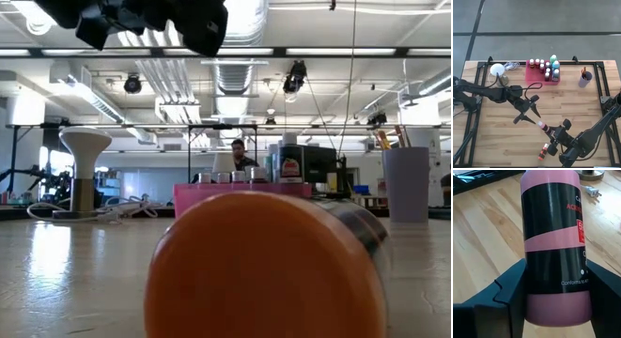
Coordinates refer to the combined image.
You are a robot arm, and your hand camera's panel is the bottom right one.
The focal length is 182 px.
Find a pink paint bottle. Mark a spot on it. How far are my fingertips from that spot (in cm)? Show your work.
Where the fingertips would meet: pixel (558, 266), depth ≈ 10.9 cm
Pink paint bottle: pixel (554, 238), depth ≈ 8.1 cm
Forward = object depth − fingertip depth = 8.1 − 10.9 = -2.8 cm
Right of the fingertips ≈ -0.5 cm
Down from the fingertips ≈ -1.8 cm
Straight-line distance = √(forward² + right² + down²) = √((-2.8)² + (-0.5)² + (-1.8)²) = 3.4 cm
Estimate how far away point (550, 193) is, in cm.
8.4
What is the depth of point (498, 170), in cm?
55.6
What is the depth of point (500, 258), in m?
0.350
